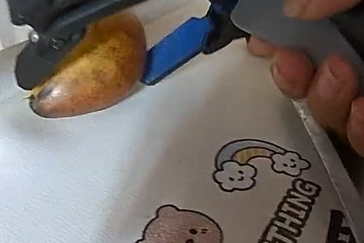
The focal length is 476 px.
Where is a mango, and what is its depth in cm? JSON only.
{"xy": [94, 70], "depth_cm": 22.6}
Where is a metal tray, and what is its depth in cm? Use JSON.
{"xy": [340, 165], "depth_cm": 23.0}
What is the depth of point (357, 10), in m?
0.139
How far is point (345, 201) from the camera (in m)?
0.208
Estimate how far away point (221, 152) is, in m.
0.247
